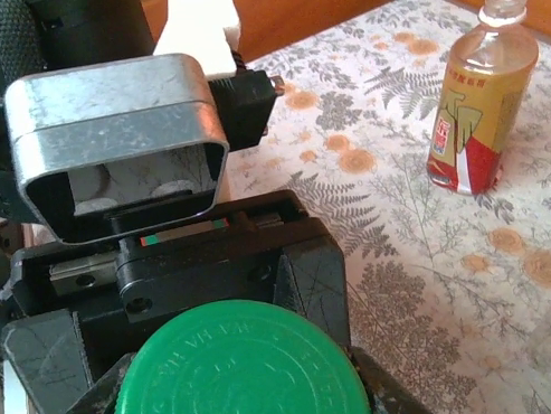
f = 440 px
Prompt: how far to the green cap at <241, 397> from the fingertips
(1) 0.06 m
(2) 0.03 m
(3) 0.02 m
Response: 2

